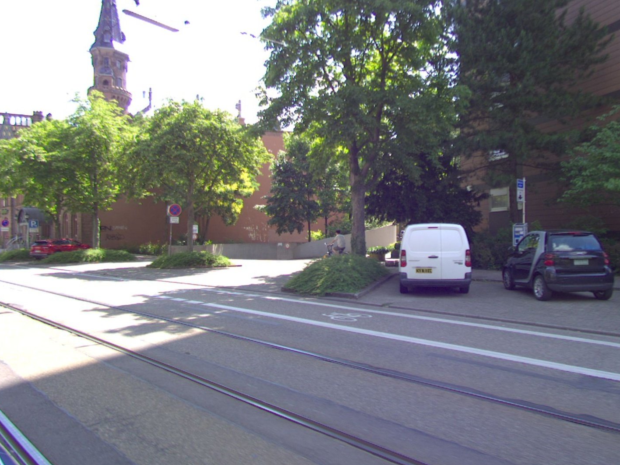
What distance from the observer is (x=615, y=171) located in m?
13.2

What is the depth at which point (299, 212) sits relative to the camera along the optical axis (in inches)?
1331

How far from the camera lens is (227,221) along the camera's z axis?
39.1m

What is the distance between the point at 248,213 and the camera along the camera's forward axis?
151 ft

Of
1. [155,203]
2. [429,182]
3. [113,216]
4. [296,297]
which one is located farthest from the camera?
[113,216]

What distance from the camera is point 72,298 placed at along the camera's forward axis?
1152cm

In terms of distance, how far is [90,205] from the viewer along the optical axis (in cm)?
3149

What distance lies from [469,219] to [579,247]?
28.1 feet

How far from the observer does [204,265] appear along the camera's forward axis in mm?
21910

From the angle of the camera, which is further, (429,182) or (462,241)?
(429,182)

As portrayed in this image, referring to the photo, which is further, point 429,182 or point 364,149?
point 429,182

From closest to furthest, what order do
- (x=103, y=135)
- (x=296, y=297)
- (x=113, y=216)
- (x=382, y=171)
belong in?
(x=296, y=297) → (x=382, y=171) → (x=103, y=135) → (x=113, y=216)

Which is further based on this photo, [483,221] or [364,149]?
[483,221]

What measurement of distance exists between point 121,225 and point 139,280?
27517 millimetres

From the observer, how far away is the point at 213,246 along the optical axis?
1504 inches

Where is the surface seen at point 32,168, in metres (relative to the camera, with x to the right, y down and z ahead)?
(-17.87, -4.01, 29.55)

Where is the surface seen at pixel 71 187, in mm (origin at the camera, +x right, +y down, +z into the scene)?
(-15316, -2797, 29267)

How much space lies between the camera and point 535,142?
16244 millimetres

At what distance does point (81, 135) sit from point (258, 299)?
2468cm

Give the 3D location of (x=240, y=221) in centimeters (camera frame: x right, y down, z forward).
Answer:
(-713, -106, 4579)

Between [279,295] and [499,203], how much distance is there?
16.7m

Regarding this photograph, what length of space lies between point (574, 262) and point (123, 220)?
133 feet

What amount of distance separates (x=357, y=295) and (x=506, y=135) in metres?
8.93
